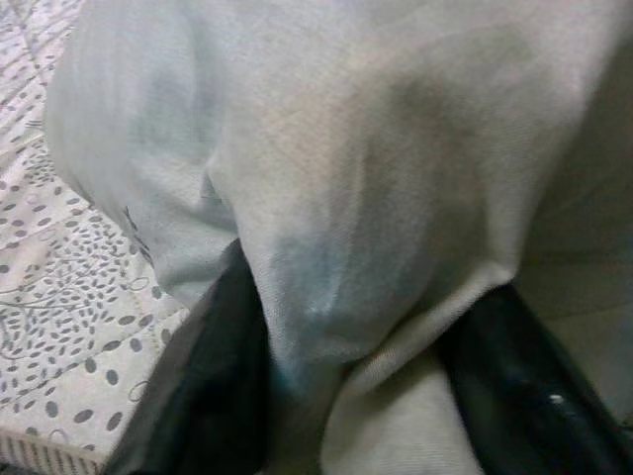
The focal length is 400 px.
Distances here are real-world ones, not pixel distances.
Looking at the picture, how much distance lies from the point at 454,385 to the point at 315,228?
0.04 meters

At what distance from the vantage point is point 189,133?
90mm

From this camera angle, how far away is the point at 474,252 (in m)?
0.06

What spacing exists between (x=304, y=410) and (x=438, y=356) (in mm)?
25

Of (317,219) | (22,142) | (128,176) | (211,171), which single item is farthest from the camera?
(22,142)

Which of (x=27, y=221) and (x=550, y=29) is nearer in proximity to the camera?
(x=550, y=29)

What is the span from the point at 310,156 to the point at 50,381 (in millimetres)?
216

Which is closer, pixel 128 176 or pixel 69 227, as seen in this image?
pixel 128 176

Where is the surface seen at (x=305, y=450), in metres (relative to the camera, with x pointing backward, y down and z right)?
(-0.072, 0.040, -0.002)

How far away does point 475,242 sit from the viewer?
0.204ft

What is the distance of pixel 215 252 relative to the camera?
101 millimetres

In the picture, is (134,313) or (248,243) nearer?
(248,243)

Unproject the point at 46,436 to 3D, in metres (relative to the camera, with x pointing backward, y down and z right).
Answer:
(-0.188, 0.096, -0.125)

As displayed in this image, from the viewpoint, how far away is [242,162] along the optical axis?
6.1cm

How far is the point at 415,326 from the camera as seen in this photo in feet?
0.21

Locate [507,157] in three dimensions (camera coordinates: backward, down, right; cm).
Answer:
(-5.9, -1.1, 2.8)

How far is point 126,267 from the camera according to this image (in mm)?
237

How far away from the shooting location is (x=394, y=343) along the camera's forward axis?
64 mm

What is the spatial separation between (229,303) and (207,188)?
3.7 cm

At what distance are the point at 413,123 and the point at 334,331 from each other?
0.03 meters

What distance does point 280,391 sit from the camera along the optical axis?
66mm

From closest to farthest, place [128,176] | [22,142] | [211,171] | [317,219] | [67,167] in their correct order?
1. [317,219]
2. [211,171]
3. [128,176]
4. [67,167]
5. [22,142]

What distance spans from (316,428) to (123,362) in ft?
0.55
